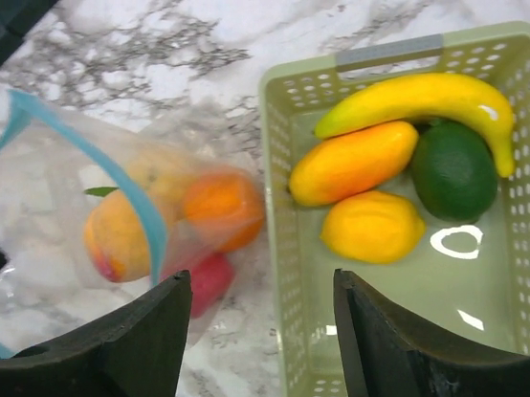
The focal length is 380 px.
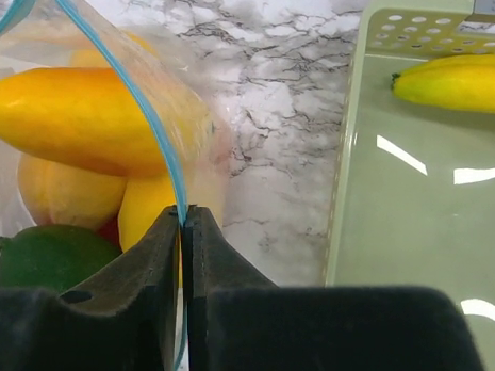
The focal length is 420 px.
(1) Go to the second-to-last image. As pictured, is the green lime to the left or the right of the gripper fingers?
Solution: right
